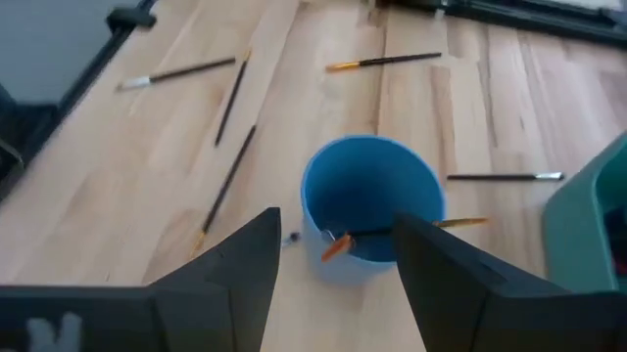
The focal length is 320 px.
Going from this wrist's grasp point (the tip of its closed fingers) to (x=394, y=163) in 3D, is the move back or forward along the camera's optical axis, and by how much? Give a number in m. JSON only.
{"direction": "forward", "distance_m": 0.100}

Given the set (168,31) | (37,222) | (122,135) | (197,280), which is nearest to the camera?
(197,280)

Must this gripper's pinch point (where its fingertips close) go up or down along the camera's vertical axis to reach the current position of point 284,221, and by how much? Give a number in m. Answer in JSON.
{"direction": "down", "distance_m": 0.023}

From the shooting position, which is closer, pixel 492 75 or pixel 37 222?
pixel 37 222

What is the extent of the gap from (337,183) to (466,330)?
0.553 ft

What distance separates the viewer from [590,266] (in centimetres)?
24.7

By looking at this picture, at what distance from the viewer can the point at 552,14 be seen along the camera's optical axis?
51.7 centimetres

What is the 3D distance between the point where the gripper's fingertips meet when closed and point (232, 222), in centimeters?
20.6

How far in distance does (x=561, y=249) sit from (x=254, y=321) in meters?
0.322

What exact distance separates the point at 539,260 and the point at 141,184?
39.4cm

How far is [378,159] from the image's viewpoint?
21.1 cm

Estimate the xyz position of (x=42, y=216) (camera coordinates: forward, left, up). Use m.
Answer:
(0.281, 0.241, -0.035)

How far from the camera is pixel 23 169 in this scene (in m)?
0.297

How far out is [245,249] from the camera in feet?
0.246

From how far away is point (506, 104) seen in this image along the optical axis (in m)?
0.414

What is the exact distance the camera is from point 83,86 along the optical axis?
0.360 m

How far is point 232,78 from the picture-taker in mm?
389

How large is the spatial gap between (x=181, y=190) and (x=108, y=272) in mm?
92

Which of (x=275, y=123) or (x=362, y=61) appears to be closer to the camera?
(x=275, y=123)

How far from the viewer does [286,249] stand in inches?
11.32

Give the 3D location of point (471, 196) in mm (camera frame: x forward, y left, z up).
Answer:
(336, -171, -20)

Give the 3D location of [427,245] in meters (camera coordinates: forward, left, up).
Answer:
(0.082, -0.030, -0.018)

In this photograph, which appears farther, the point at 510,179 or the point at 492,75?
the point at 492,75

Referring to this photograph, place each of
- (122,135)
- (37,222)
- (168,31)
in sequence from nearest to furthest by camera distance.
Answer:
(37,222) → (122,135) → (168,31)

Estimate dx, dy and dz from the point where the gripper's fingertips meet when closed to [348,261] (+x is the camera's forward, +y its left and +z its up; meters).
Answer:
(0.066, -0.010, -0.028)

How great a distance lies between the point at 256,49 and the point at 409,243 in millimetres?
393

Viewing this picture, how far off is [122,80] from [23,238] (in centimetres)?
19.6
